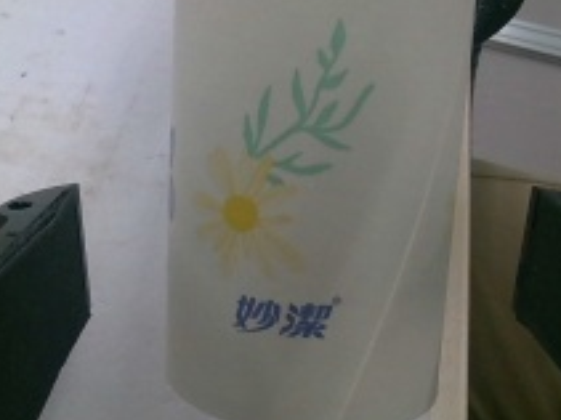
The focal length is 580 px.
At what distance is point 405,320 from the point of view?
9.7cm

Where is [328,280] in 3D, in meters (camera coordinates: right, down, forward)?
(0.007, 0.011, 0.092)

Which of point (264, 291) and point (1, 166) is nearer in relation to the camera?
point (264, 291)

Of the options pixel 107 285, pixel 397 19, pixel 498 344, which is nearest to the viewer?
pixel 397 19

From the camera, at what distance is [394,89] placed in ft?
0.291

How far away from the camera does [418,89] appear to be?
90 mm

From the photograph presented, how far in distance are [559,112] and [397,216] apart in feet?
3.643

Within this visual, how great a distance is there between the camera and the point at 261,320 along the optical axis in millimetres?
93

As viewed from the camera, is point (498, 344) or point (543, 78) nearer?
point (498, 344)

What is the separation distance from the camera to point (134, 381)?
199 mm

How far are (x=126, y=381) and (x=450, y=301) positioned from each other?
0.410ft

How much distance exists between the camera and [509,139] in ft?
3.392

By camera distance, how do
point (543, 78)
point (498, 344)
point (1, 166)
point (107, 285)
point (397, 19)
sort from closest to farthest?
point (397, 19) → point (107, 285) → point (1, 166) → point (498, 344) → point (543, 78)

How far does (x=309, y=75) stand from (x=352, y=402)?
0.053 m

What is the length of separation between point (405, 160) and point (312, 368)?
0.036 meters

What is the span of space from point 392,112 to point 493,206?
0.847ft

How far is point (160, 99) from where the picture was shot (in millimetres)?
266

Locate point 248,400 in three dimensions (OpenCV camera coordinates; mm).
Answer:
(-5, 32, 96)

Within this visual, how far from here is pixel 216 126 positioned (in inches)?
3.58

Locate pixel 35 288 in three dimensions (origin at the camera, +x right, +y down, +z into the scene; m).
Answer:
(-0.036, 0.011, 0.082)

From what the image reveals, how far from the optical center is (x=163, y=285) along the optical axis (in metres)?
0.219

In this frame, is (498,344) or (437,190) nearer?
(437,190)

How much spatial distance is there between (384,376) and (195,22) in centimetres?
6.6
